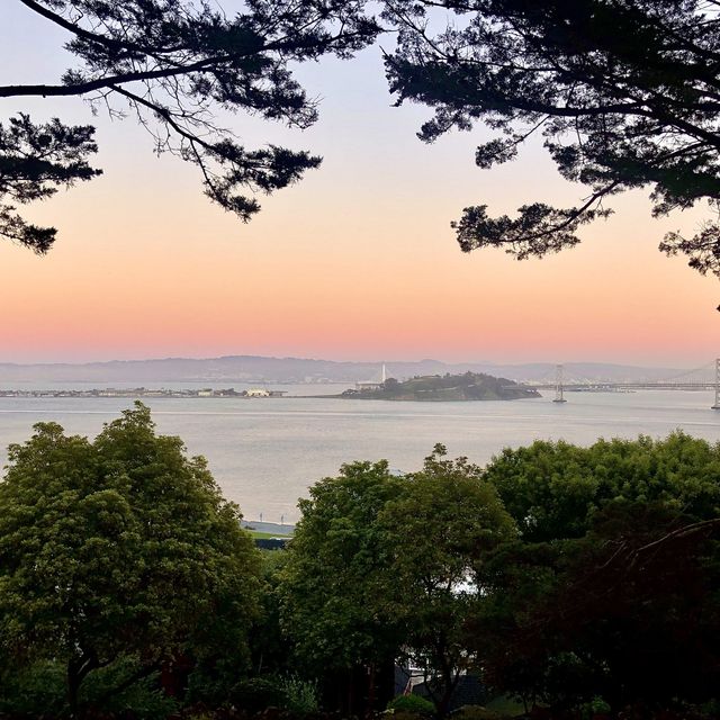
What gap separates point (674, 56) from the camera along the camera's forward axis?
16.8 ft

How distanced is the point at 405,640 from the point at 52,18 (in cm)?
884

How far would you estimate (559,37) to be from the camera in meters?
5.12

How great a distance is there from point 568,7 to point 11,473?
887 cm

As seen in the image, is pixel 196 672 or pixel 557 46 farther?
pixel 196 672

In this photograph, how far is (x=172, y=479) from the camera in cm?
977

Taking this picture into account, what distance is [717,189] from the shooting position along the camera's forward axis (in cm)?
548

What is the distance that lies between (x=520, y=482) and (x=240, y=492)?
30.0m

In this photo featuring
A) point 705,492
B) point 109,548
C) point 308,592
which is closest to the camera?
point 109,548

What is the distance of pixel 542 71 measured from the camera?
5.93 m

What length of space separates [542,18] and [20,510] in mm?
7977

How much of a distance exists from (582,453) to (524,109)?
10.3m

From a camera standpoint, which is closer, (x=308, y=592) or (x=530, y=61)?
(x=530, y=61)

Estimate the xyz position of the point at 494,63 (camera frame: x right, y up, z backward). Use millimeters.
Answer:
(1191, 2626, -6168)

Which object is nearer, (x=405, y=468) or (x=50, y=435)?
(x=50, y=435)

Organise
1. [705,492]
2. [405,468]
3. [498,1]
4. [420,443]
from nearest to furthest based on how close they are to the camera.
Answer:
[498,1] < [705,492] < [405,468] < [420,443]

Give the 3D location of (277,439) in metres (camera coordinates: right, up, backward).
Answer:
(-8.25, -7.91, -69.44)

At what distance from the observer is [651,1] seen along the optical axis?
5.07 m

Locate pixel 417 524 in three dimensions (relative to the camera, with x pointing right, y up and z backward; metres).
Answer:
(0.84, -2.38, -10.04)

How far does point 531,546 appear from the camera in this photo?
819cm

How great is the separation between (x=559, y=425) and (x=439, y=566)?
71.8 metres

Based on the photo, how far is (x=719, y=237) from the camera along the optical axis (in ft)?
20.9

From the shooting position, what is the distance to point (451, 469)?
10.9 metres
